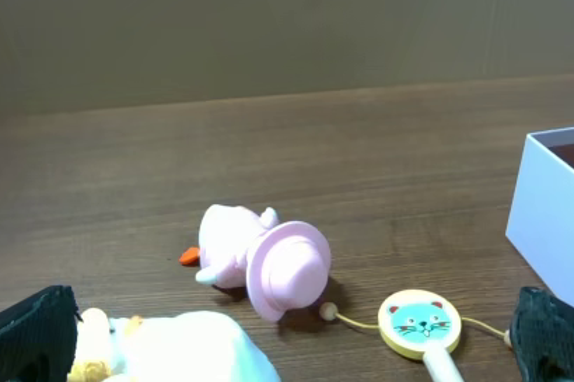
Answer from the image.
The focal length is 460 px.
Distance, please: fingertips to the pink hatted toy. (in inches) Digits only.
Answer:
7.4
